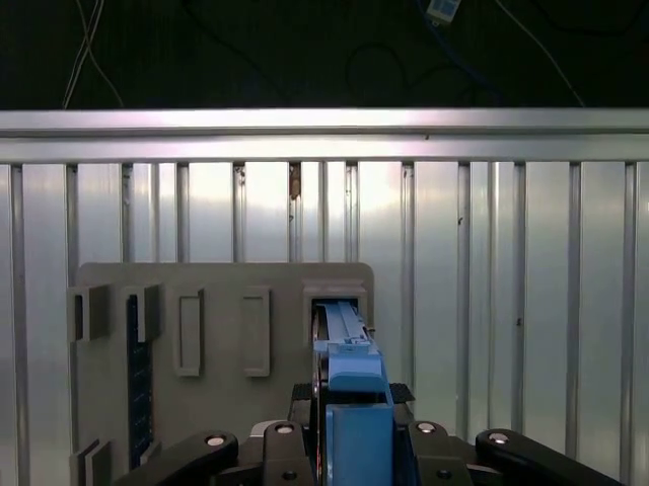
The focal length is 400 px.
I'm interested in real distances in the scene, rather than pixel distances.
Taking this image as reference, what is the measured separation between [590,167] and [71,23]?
1340 mm

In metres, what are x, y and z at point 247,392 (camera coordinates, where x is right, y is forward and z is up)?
(-0.051, 0.278, -0.101)

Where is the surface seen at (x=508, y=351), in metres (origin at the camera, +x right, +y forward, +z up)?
(0.134, 0.287, -0.075)

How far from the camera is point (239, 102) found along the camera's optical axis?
111.6 cm

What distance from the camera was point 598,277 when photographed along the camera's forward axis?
11.22 inches

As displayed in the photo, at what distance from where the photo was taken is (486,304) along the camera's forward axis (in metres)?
0.29

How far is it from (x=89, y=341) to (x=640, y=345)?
0.39 m

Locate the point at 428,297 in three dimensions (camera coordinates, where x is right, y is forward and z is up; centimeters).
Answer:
(7.6, 28.7, -3.5)

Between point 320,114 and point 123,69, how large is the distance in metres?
1.08

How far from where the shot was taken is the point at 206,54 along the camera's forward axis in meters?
1.11

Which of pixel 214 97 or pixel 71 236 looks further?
pixel 214 97

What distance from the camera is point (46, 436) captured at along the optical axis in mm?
290

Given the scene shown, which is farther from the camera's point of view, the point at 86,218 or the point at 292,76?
the point at 292,76

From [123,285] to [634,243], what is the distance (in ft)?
1.19

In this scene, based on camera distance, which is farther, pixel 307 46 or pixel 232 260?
pixel 307 46

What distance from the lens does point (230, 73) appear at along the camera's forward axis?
3.647ft

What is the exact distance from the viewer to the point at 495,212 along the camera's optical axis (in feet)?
0.94

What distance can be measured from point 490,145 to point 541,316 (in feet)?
0.42

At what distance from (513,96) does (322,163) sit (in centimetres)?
104.1

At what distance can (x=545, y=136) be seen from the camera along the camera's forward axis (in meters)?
0.28

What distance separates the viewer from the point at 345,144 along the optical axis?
285 millimetres
